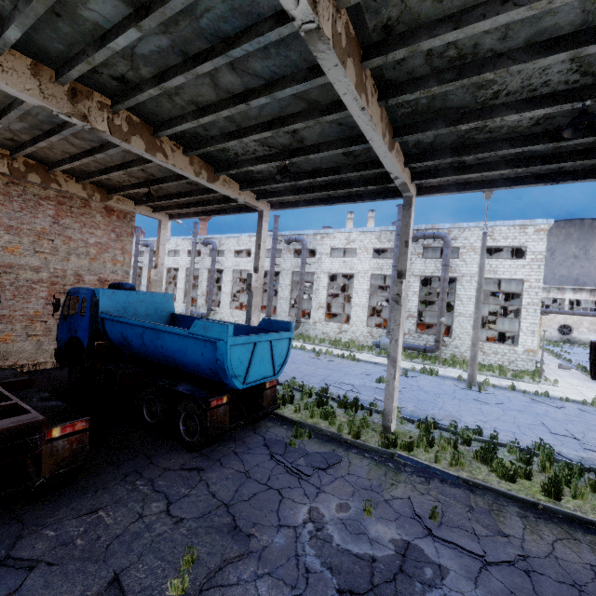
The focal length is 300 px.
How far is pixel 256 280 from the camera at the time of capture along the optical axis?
12.6 m

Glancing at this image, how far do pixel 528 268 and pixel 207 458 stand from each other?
1007 inches

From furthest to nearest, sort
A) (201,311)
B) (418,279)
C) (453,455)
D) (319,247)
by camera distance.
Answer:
(201,311) → (319,247) → (418,279) → (453,455)

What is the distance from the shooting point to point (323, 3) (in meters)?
3.94

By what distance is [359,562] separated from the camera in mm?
4637

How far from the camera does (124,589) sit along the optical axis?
3.86 metres

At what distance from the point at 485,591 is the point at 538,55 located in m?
8.16

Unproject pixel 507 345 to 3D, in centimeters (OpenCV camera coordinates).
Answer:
(1614, 369, 2291)

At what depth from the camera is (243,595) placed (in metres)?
3.98

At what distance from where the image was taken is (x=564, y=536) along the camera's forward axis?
559cm

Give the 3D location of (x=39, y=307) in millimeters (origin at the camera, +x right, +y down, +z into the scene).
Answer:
(-10935, 414, 12609)

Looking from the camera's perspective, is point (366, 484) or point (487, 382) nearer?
point (366, 484)

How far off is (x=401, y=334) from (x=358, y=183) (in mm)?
5154

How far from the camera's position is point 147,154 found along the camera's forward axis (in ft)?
26.9

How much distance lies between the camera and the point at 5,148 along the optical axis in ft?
35.6

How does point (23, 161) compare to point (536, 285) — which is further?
point (536, 285)

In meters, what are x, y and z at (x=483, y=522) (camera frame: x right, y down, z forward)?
(3.58, 4.33, 5.73)

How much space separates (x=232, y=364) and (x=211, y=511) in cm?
281

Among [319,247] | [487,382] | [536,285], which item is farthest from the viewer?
[319,247]

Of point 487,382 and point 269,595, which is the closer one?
point 269,595

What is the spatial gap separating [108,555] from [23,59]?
9.04m

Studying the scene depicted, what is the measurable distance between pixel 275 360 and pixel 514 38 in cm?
808

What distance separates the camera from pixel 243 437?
835 cm
